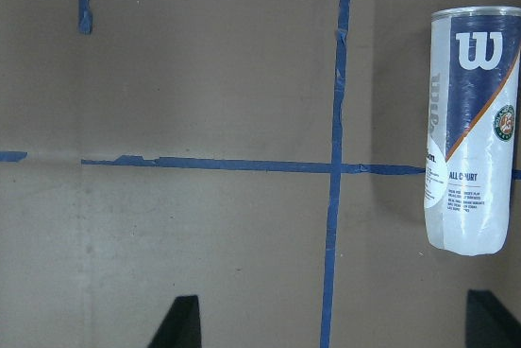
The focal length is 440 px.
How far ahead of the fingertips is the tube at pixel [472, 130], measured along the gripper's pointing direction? about 215 millimeters
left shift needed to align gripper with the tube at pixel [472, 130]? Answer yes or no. no
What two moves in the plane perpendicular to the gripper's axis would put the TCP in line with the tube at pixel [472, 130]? right by 135 millimeters, up by 50 millimeters
